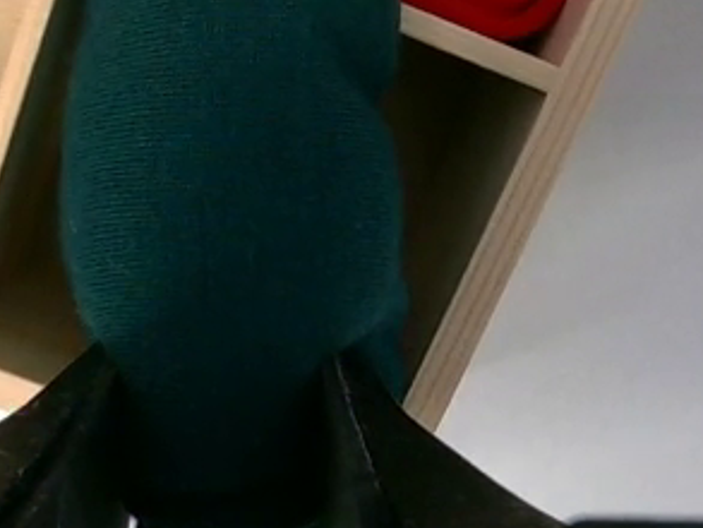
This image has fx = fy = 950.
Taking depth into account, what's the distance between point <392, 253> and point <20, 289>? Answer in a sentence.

A straight line from point <392, 253> to point <20, 289> would be 3.1 inches long.

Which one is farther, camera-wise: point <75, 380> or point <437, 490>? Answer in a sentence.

Given point <75, 380> and point <437, 490>, the farther one from the lens is point <75, 380>.

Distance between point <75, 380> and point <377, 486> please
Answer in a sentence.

Point <377, 486> lies at a distance from point <75, 380> of about 1.9 inches.

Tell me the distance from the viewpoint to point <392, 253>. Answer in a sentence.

Relative to the camera, point <392, 253> sits at a depth of 5.1 inches.

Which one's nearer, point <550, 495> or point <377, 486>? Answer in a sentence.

Comparing point <550, 495> with point <377, 486>, the nearer to the camera is point <377, 486>.

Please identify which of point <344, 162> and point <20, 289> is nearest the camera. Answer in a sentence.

For point <344, 162> versus point <20, 289>, closer to the camera is point <344, 162>.

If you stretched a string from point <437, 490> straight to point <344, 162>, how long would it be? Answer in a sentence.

Going straight from point <437, 490> to point <344, 162> covers 2.0 inches.

